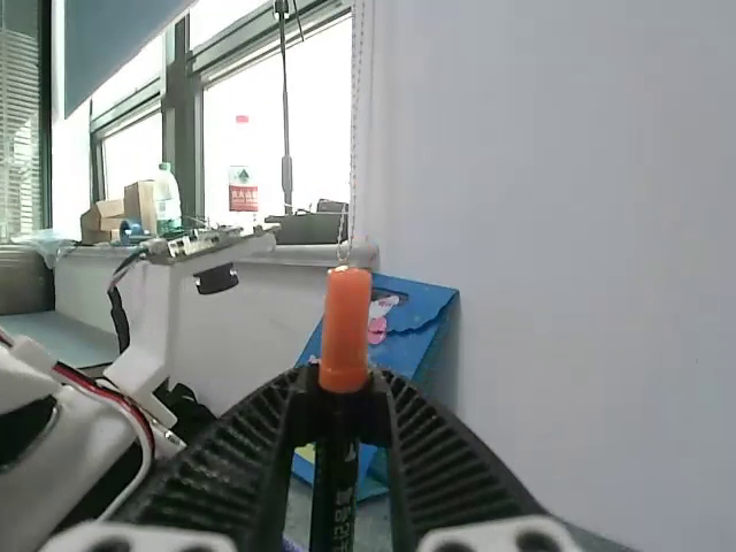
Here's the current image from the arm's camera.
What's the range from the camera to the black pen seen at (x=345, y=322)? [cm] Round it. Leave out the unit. 12
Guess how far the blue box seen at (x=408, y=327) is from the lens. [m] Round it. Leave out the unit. 0.60
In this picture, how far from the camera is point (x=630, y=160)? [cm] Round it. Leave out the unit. 45
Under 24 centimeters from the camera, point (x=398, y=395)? Yes.
